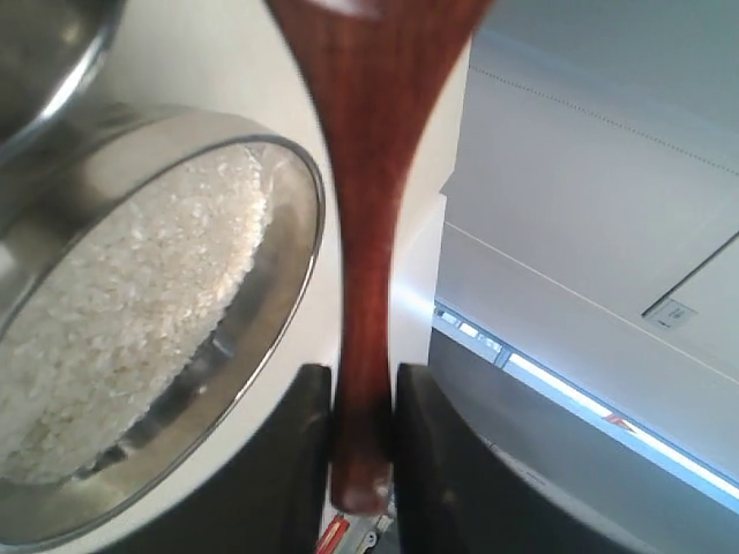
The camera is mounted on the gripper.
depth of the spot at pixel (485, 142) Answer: It's roughly 117.6 cm from the lens.
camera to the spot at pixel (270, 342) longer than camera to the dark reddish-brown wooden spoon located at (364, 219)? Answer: yes
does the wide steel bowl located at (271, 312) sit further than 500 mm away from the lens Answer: no
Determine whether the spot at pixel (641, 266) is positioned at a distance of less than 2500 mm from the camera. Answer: yes
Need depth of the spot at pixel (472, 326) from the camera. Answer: About 226.3 cm from the camera.
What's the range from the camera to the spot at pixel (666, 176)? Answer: The spot at pixel (666, 176) sits about 98.8 cm away.
